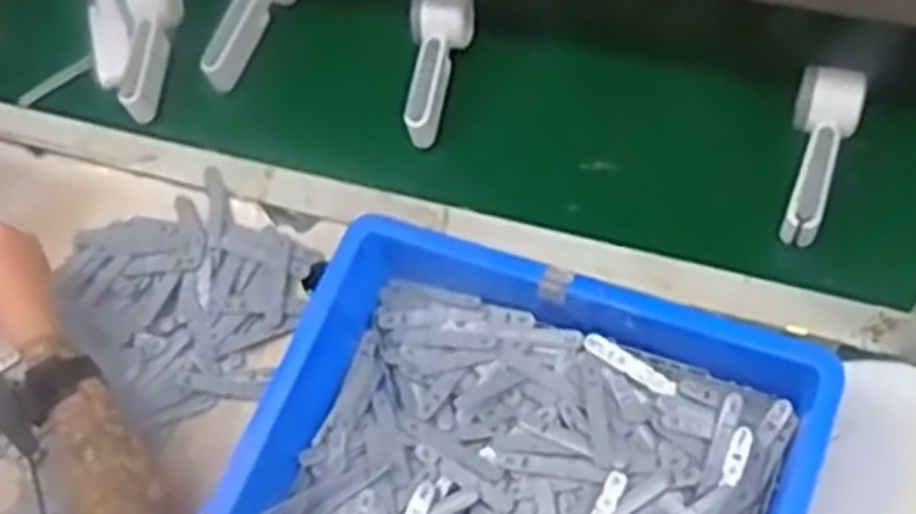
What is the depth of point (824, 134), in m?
0.88
